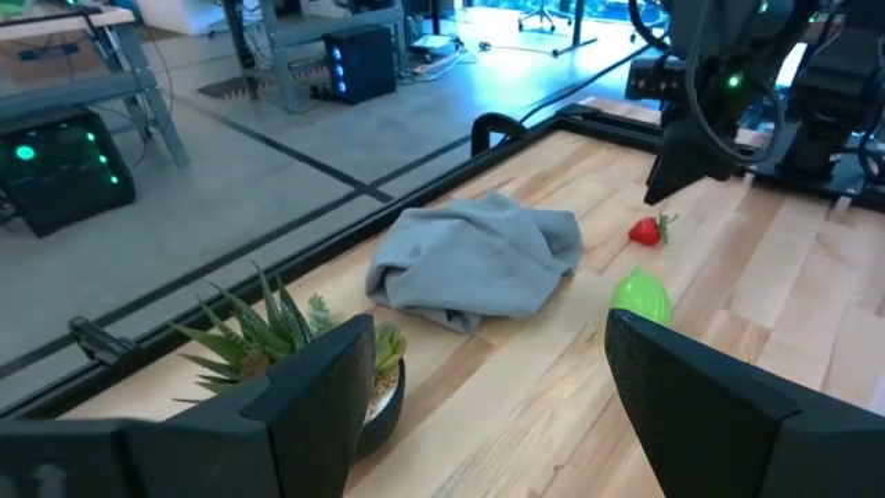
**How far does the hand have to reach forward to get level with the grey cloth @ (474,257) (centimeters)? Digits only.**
31

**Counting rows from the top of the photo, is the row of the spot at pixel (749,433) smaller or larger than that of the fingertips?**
Larger

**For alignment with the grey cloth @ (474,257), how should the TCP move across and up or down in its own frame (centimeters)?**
right by 2, down by 10

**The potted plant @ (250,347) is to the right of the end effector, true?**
No

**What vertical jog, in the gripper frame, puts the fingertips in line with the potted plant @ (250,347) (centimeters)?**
down by 10

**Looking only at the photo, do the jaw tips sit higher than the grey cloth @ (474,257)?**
No

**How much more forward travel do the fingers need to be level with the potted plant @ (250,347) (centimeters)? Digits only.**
15

